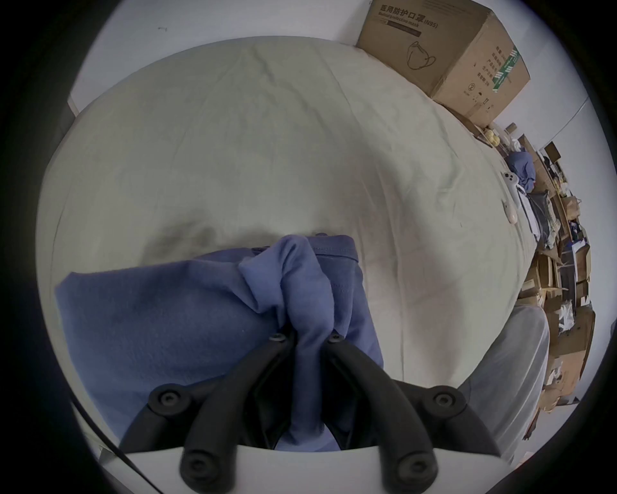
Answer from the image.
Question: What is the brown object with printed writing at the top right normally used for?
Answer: Storing or shipping goods

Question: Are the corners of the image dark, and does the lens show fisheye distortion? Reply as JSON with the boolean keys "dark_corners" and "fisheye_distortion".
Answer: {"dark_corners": true, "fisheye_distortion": true}

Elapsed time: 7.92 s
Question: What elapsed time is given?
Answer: The elapsed time is 7.92 s.

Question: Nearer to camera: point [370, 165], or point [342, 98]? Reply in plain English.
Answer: Of point [370, 165] and point [342, 98], the one in front from the camera's view is point [370, 165].

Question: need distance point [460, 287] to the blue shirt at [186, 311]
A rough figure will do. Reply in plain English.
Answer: Measured in 3D, the distance from point [460, 287] to the blue shirt at [186, 311] is 10 inches.

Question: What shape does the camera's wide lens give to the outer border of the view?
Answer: Roughly circular

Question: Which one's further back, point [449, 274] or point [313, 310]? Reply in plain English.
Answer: Checking point [449, 274] against point [313, 310], the farther from the camera turns out to be point [449, 274].

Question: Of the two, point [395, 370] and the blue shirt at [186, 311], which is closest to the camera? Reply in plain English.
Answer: Of point [395, 370] and the blue shirt at [186, 311], the lower depth value goes to the blue shirt at [186, 311].

